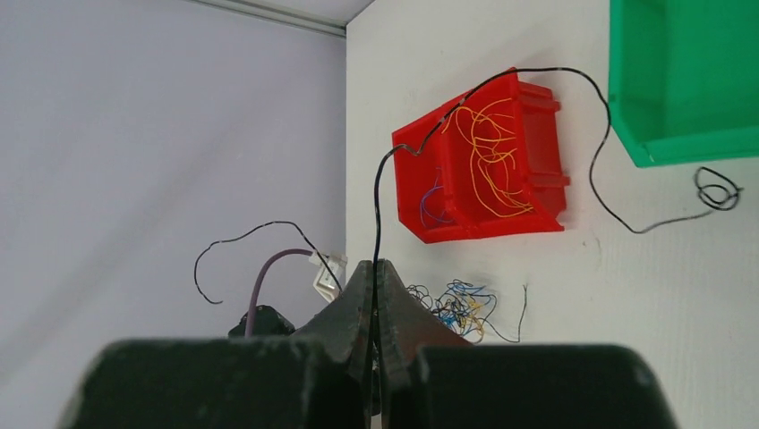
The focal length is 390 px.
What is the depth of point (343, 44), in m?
0.966
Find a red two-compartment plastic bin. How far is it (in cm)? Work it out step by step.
Location: (483, 182)
Edge pixels: (474, 94), (487, 236)
Apparent size = sqrt((487 - 474)^2 + (236 - 94)^2) = 143 px
Real size: about 17.9 cm
Depth = focal length * real size / apparent size = 390 * 17.9 / 143 = 48.8 cm
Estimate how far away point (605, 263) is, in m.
0.406
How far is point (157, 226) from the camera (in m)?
0.790
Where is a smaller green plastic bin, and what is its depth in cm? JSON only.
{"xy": [684, 60], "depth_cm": 34.0}
